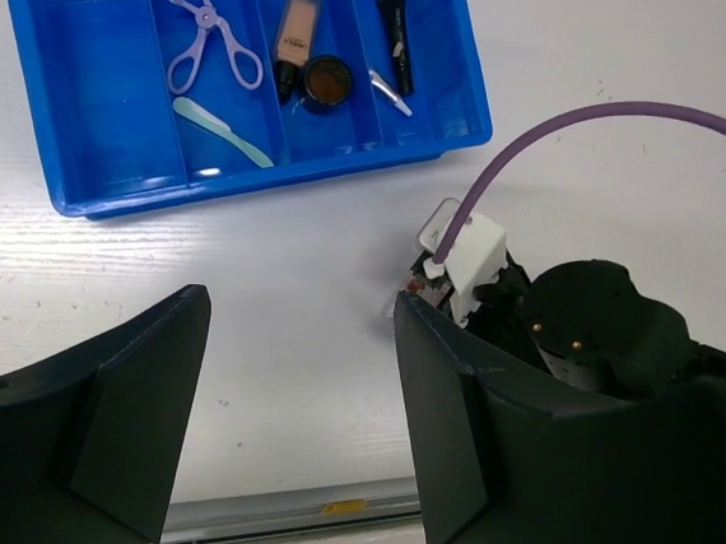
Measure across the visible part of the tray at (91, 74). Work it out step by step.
Physical span ≈ 35.2 cm
Edges: (24, 81), (467, 1)
Apparent span = √((467 - 24)² + (81 - 1)²) = 450 px
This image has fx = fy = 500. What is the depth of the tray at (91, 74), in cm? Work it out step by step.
Depth = focal length × physical span / apparent span = 500 × 35.2 / 450 = 39.1 cm
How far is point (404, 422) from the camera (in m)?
0.481
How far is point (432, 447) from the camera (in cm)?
10.0
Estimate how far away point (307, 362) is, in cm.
45.8
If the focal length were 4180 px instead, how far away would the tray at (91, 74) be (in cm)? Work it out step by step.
Depth = focal length × physical span / apparent span = 4180 × 35.2 / 450 = 327.0 cm
